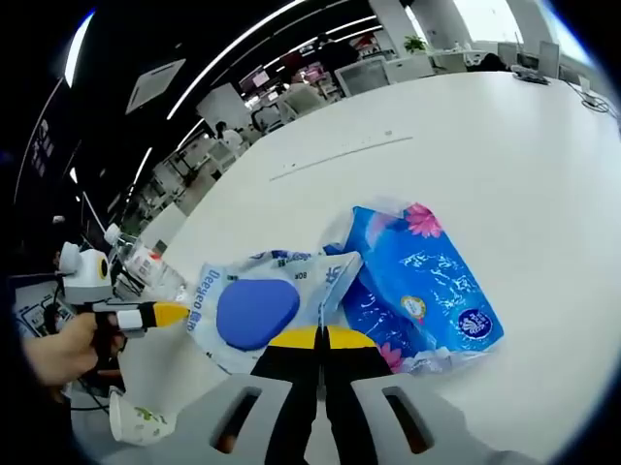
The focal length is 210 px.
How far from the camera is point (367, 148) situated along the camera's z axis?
0.308 metres

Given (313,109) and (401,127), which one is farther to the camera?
(313,109)

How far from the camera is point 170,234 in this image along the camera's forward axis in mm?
1577

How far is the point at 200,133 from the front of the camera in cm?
436.0

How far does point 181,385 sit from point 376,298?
0.253 meters

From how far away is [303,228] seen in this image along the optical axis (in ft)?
0.799

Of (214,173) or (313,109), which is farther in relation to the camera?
(214,173)

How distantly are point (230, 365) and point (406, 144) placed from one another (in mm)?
347

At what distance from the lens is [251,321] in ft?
0.538

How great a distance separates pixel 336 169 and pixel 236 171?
526 mm

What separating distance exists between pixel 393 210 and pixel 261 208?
0.752ft

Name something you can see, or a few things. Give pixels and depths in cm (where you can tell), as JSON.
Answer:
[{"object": "blue tissue packet", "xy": [422, 291], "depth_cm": 11.1}, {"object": "paper cup", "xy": [136, 423]}]

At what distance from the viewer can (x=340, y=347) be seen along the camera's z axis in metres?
0.085

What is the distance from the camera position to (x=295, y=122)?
2.675 ft

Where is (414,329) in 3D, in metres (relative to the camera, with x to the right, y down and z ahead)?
(0.054, 0.053, 0.099)

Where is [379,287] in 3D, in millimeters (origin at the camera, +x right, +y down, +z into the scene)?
(39, 33, 127)

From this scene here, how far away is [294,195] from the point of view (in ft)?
1.027

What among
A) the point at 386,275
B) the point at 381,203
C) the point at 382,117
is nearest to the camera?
the point at 386,275
